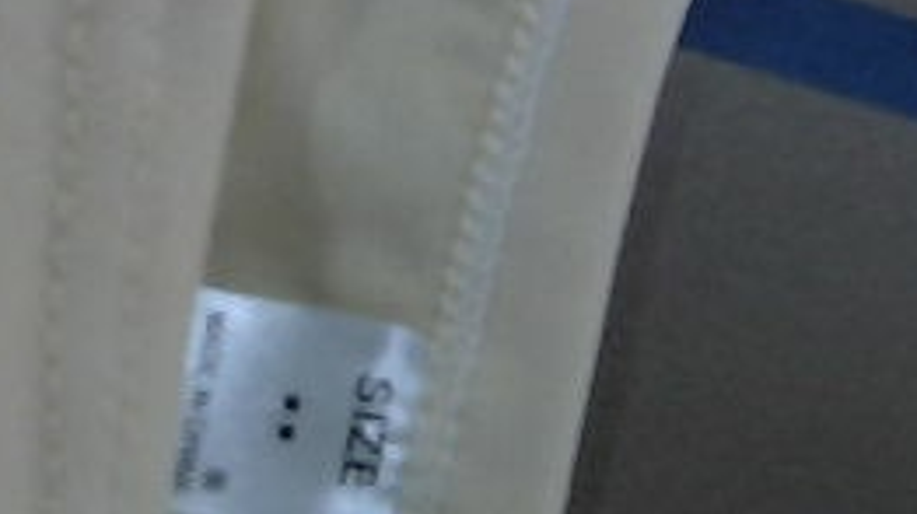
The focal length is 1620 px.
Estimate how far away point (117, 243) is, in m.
0.14
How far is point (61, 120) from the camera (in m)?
0.14
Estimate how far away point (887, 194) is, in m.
0.16
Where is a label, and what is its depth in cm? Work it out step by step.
Pixel: (299, 389)
Opposite edges: (184, 401), (408, 443)
Apparent size = √((408 - 184)² + (443 - 401)²) = 228 px
Actual size ≈ 2.1 cm
Distance = focal length × actual size / apparent size = 1620 × 2.1 / 228 = 14.9 cm
